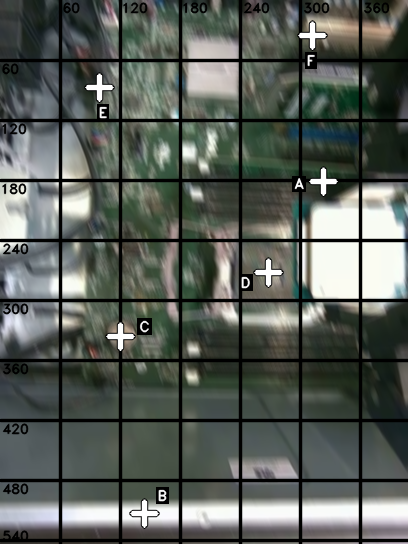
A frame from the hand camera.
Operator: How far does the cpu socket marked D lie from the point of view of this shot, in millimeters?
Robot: 267 mm from the camera.
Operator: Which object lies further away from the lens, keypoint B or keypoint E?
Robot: I'd go with keypoint E.
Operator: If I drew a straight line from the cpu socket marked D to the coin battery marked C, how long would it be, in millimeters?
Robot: 125 mm
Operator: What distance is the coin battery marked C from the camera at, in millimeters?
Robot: The depth is 256 mm.
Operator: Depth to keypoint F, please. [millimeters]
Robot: That's 269 mm.
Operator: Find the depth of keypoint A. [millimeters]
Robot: Keypoint A sits about 270 mm away.
